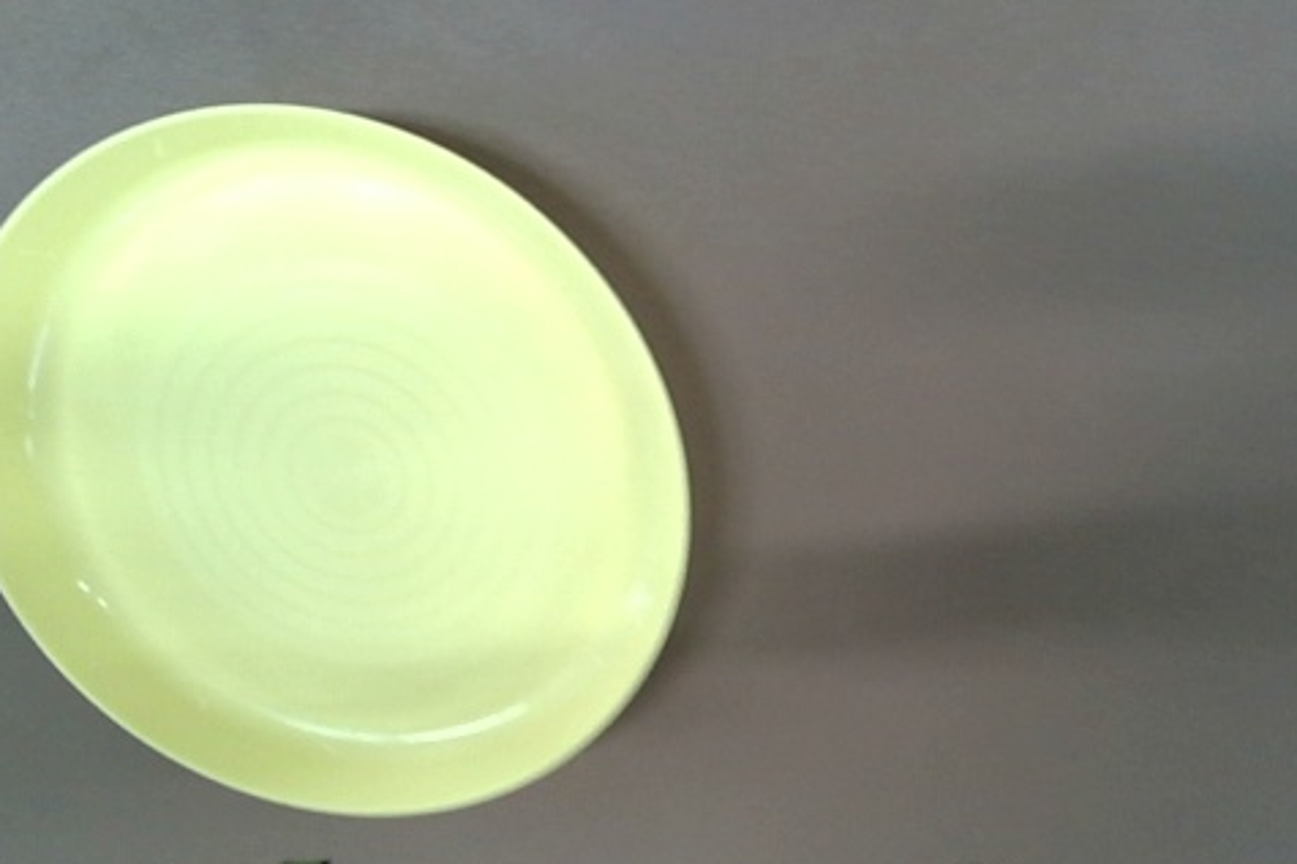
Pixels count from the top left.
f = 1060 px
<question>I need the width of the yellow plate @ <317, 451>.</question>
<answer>Around 7.4 in, I'd say.</answer>
